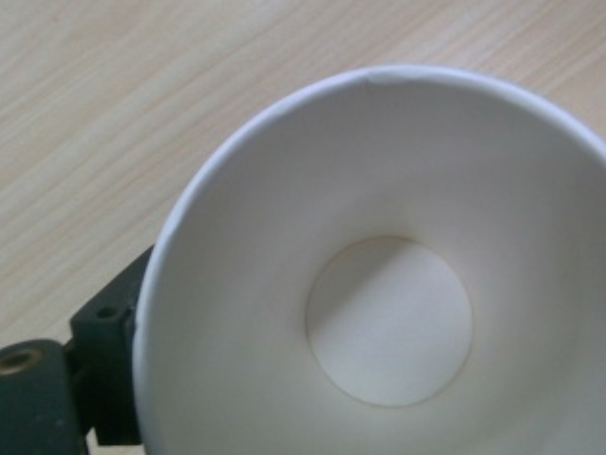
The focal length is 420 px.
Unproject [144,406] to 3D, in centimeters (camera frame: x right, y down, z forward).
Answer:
(-2.4, 2.7, 6.4)

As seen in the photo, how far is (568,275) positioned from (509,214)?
16 mm

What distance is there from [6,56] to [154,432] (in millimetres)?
201

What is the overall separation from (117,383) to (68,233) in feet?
0.413

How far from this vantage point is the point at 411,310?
0.405 feet

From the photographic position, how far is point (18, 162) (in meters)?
0.182

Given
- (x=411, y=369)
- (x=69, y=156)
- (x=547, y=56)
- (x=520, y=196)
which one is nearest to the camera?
(x=520, y=196)

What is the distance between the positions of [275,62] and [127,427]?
0.145 metres

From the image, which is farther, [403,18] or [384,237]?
[403,18]

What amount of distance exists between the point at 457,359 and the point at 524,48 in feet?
0.399

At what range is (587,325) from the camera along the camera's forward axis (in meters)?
0.070

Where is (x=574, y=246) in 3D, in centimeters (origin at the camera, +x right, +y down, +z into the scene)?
(4.8, 0.3, 7.0)

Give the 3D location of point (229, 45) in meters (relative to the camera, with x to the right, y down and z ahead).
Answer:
(-0.031, -0.077, 0.177)

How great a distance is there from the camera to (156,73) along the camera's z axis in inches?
7.09

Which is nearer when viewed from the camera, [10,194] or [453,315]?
[453,315]

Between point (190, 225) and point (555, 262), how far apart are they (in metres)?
0.067

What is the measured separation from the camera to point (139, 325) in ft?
0.212

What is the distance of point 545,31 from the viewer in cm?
15.4

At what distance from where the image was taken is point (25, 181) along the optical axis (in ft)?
0.590

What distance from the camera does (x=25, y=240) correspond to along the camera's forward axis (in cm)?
17.5

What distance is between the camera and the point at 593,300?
0.223 ft

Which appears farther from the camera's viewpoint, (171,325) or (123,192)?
(123,192)

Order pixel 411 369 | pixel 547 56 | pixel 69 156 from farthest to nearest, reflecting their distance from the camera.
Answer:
1. pixel 69 156
2. pixel 547 56
3. pixel 411 369
